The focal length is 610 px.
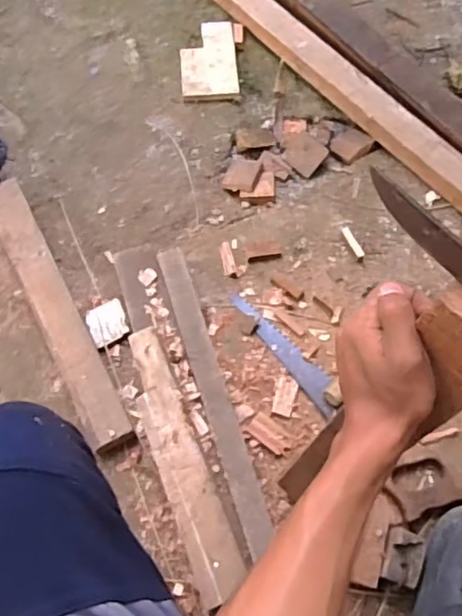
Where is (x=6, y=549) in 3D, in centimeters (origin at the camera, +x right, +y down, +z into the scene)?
(-13.0, 13.8, 35.2)

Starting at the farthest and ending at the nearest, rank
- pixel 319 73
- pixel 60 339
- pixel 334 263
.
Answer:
pixel 319 73 > pixel 334 263 > pixel 60 339

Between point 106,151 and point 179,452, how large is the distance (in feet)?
1.800

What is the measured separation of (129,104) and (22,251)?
13.67 inches

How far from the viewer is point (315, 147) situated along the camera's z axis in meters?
1.050

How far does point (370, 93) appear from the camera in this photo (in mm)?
1041

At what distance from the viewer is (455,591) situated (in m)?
0.724

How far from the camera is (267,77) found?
1106mm

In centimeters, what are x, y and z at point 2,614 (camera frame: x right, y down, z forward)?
(-12.8, 17.1, 34.3)

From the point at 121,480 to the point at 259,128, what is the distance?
2.120 ft

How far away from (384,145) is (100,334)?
57.5cm

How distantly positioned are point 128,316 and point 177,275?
94 millimetres

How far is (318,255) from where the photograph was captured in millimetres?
966

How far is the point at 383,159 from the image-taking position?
1049 millimetres

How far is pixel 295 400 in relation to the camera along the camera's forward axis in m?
0.873

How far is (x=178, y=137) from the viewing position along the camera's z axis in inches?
41.61

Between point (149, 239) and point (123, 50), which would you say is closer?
point (149, 239)

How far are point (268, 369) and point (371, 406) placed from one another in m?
0.473

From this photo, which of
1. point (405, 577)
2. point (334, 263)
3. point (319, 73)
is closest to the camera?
point (405, 577)

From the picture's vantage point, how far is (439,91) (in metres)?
1.042

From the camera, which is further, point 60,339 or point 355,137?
point 355,137

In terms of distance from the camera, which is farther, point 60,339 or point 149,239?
point 149,239

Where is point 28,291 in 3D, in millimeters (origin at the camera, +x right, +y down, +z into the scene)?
(-301, -25, 901)
